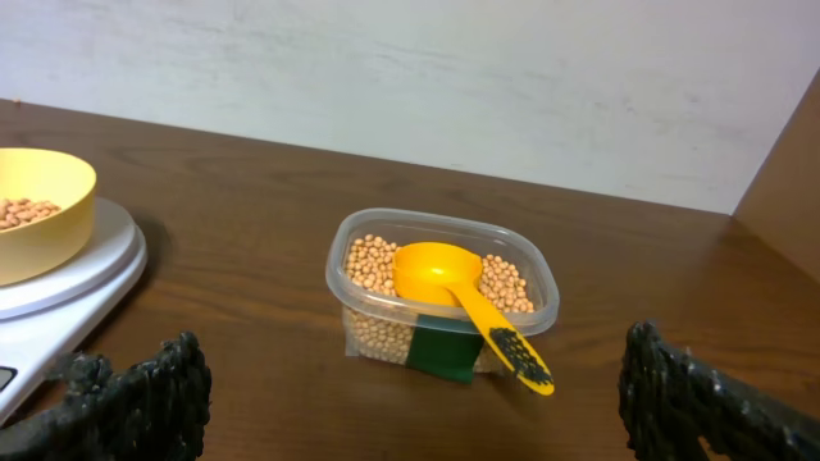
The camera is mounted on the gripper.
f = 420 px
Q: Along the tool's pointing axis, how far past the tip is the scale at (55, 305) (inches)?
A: Close to 5.9 inches.
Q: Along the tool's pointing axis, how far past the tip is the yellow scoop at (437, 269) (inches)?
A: Close to 7.7 inches.
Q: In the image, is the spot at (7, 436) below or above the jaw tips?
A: In the image, the spot at (7, 436) is below the jaw tips.
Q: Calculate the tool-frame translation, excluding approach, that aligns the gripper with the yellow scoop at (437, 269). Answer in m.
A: Aligning the claw with the yellow scoop at (437, 269) in the tool frame takes 0.022 meters right and 0.084 meters down.
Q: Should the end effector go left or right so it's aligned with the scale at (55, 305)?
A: Left, no doubt.
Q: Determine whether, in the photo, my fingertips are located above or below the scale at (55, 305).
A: The fingertips appear below the scale at (55, 305) in the photo.
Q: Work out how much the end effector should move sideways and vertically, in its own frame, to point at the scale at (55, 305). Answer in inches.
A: The alignment correction needed for the scale at (55, 305) in the gripper's own frame is 9.0 inches left and 3.4 inches down.
